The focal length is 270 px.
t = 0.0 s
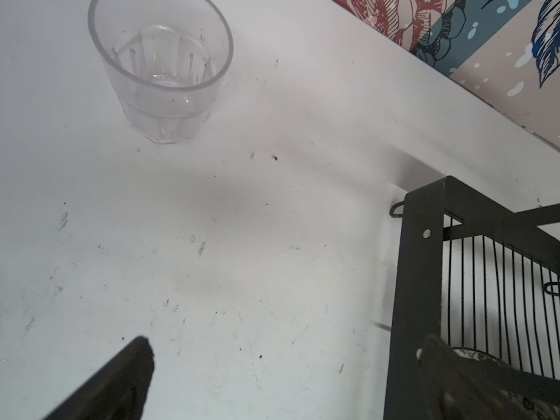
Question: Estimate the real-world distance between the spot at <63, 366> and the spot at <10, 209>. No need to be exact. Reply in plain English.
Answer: About 4 inches, straight-line.

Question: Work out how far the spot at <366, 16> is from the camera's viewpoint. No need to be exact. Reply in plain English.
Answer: Looks like 16 inches.

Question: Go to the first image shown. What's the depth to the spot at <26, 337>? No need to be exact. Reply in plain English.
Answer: 7 inches.

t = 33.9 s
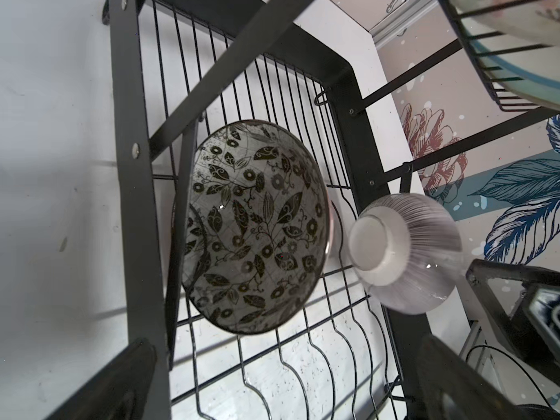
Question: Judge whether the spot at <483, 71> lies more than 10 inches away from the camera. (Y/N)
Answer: N

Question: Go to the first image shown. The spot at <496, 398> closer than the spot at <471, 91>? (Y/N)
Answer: Y

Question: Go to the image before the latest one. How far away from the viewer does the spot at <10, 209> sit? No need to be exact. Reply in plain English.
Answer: 8 inches from the camera.

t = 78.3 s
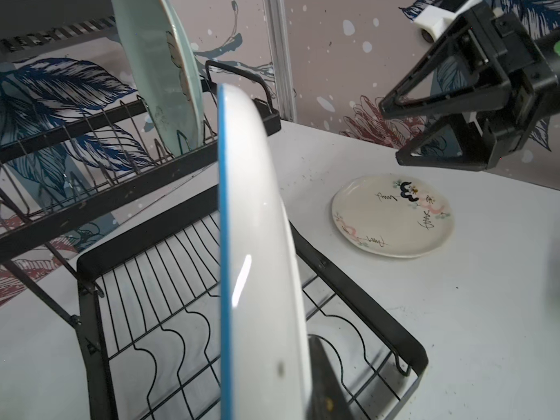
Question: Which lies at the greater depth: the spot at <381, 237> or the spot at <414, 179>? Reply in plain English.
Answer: Looks like the spot at <414, 179>.

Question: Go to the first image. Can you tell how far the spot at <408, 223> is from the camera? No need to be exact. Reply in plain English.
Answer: 11 inches from the camera.

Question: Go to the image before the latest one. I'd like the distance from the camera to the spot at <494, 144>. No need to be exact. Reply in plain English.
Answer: 23 inches.

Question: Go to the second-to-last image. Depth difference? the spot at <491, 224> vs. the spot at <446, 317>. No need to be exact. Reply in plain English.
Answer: Roughly 3 inches farther from the camera.

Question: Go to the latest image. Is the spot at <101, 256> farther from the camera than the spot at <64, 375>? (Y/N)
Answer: Y

